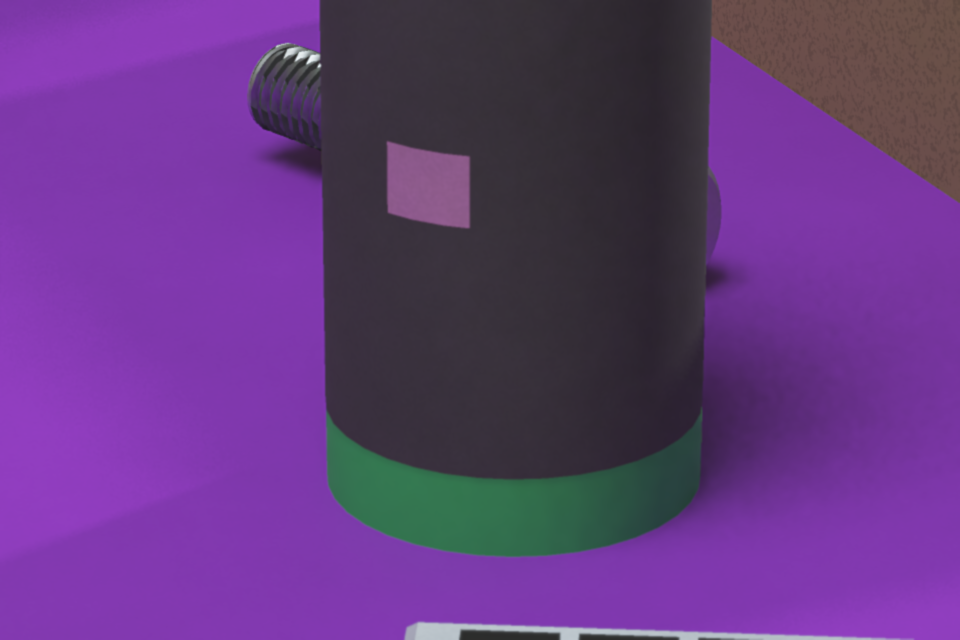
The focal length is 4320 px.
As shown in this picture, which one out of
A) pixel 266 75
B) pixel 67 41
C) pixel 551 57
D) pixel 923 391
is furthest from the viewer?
pixel 67 41

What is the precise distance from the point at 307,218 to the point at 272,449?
0.11 m

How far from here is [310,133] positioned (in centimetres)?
90.6

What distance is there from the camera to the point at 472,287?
0.73 metres

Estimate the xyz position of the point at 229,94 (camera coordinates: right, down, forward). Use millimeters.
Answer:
(-56, -50, 962)

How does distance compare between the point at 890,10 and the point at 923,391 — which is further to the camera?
the point at 890,10

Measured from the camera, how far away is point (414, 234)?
73.3cm

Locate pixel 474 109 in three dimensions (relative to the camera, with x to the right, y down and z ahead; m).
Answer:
(-0.001, -0.035, 0.720)

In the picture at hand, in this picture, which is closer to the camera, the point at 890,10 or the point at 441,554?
the point at 441,554

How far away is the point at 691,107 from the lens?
2.422 ft

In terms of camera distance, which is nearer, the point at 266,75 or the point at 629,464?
the point at 629,464

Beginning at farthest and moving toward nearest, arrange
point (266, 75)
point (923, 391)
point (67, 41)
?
point (67, 41) > point (266, 75) > point (923, 391)

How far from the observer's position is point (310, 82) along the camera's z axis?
2.967 ft

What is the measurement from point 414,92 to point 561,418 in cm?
6.4

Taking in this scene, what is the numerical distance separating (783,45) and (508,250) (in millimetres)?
249

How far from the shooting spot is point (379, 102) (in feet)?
2.39

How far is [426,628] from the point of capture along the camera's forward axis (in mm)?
698

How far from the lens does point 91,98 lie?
3.148 ft

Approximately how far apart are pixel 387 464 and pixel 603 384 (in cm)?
4.2

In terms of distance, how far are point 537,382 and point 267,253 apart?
0.15 m

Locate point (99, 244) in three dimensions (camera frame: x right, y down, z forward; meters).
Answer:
(-0.078, -0.015, 0.882)

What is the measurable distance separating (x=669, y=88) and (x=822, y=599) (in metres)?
0.09

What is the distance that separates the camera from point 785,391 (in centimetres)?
81.6
